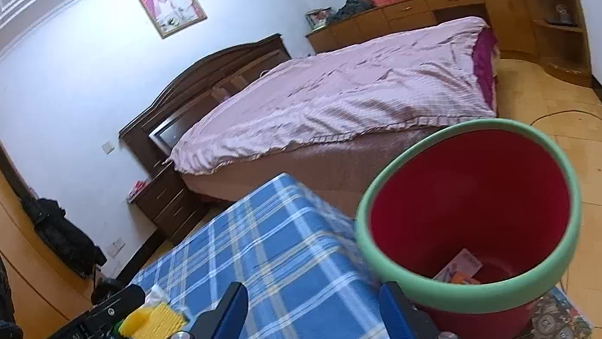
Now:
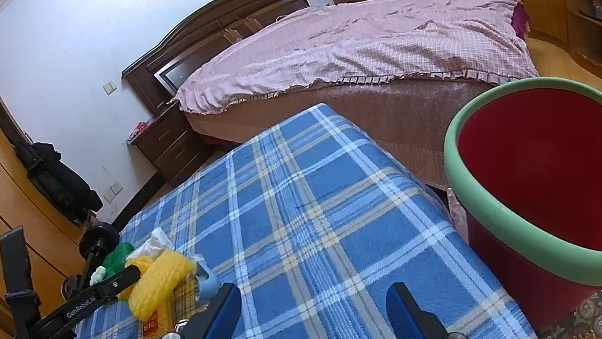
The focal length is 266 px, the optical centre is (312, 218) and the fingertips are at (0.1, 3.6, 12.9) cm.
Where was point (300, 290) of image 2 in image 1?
[251, 326]
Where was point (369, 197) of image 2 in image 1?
[302, 256]
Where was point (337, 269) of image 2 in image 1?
[275, 310]
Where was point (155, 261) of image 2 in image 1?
[155, 310]
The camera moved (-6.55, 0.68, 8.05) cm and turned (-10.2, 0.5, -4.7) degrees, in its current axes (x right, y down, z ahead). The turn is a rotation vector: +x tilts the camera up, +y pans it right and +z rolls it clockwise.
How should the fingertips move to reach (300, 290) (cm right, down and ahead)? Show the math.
Match in image 1: (251, 326)
Lens distortion: too large to triangulate
Estimated depth ≈ 19.8 cm
Right of the camera = (x - centre x) · depth / focal length = (300 - 312) · 19.8 / 266 = -0.9 cm
Down from the camera = (y - centre y) · depth / focal length = (290 - 218) · 19.8 / 266 = 5.4 cm
From the fingertips = (right, down, depth) - fingertips = (-0.9, 5.4, 19.8) - (0.1, 3.6, 12.9) = (-1.0, 1.8, 6.9) cm
Would closing now pinch that exact spot? no
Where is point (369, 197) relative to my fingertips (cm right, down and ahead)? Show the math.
Match in image 1: (302, 256)
Lens distortion: small
Corrected for the turn = (302, 256) rotated by (10.2, -0.5, 4.7) degrees = (299, 207)
Parallax in x = 299 - 369 = -70 px
Pixels from centre = 299 - 312 = -13 px
Depth = (focal length · move right - pixels from centre · move ahead) / parallax = (266 · (-6.55) - (-13) · 8.05) / (-70) = (-1742.3 - (-104.65)) / (-70) = -1637.65 / (-70) = 23.4 cm
Right of the camera = (x - centre x) · depth / focal length = (369 - 312) · 23.4 / 266 = 5.0 cm
Down from the camera = (y - centre y) · depth / focal length = (197 - 218) · 23.4 / 266 = -1.8 cm
From the fingertips = (right, down, depth) - fingertips = (5.0, -1.8, 23.4) - (0.1, 3.6, 12.9) = (4.9, -5.4, 10.5) cm
Would closing now pinch that exact spot? no
